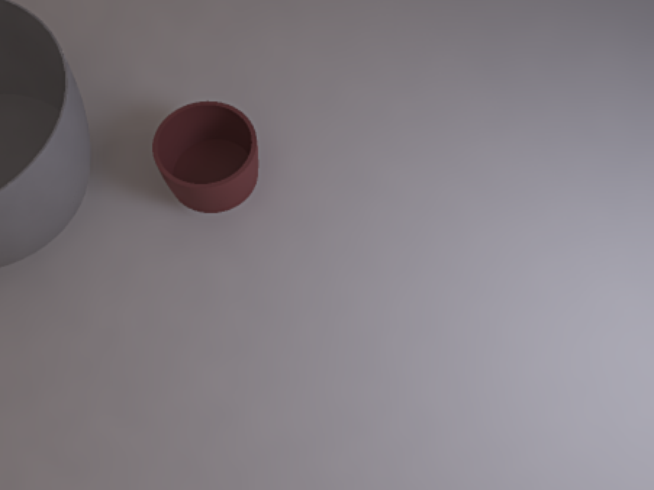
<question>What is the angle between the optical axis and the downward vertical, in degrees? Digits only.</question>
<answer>28</answer>
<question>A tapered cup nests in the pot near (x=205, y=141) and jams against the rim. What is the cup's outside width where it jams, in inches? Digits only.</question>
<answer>3.6</answer>
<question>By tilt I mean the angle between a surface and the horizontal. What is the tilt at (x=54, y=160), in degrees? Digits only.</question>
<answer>88</answer>
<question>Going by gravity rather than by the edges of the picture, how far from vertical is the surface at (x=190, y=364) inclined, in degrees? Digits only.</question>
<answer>90</answer>
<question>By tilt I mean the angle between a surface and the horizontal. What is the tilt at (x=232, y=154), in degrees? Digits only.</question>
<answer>0</answer>
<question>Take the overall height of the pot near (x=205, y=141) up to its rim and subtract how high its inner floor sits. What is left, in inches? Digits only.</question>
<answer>2.0</answer>
